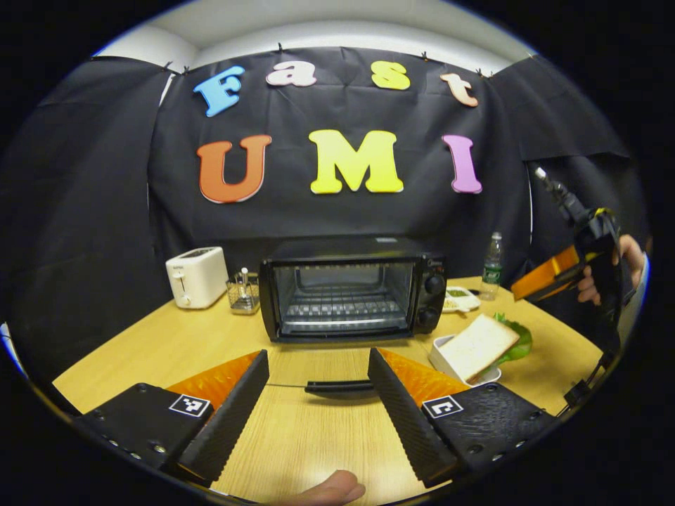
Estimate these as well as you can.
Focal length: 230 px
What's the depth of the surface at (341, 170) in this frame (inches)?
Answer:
29.6 inches
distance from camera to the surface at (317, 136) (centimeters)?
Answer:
73.0 centimeters
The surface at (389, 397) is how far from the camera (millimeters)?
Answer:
94 millimeters
